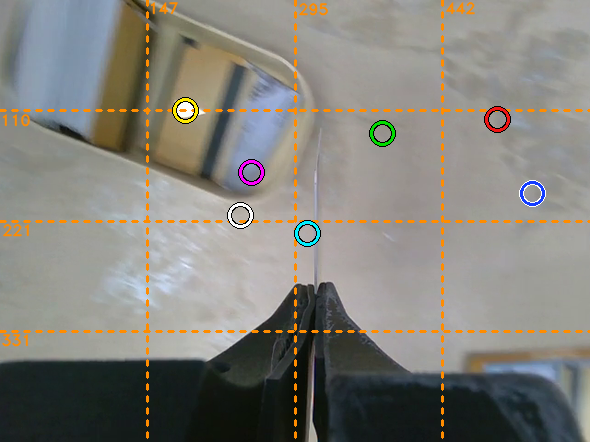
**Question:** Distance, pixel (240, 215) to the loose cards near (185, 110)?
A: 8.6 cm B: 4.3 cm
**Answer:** A

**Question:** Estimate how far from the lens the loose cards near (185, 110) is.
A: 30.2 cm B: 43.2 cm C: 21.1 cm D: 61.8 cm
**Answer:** A

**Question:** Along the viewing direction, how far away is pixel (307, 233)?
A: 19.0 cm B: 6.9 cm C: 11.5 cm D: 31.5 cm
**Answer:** D

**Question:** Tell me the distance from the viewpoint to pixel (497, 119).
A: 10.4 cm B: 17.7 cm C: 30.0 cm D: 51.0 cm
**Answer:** C

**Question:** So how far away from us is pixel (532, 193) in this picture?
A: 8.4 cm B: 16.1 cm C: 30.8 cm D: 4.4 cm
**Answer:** C

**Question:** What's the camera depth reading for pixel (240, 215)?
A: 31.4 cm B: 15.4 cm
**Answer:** A

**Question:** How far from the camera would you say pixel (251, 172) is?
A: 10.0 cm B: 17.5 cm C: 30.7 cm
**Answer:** C

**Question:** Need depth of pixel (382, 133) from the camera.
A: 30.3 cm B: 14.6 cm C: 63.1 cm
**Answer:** A

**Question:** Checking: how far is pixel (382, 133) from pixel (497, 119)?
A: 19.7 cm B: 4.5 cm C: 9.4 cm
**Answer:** C

